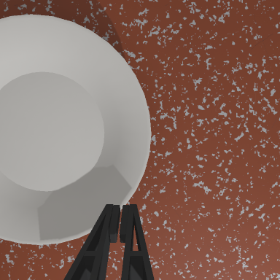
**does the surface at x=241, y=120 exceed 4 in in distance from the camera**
Yes.

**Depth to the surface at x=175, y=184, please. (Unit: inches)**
9.3

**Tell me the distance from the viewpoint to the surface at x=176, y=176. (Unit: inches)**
9.3

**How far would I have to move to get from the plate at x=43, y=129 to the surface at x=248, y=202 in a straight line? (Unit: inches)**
7.8

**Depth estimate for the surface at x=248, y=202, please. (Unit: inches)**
9.5

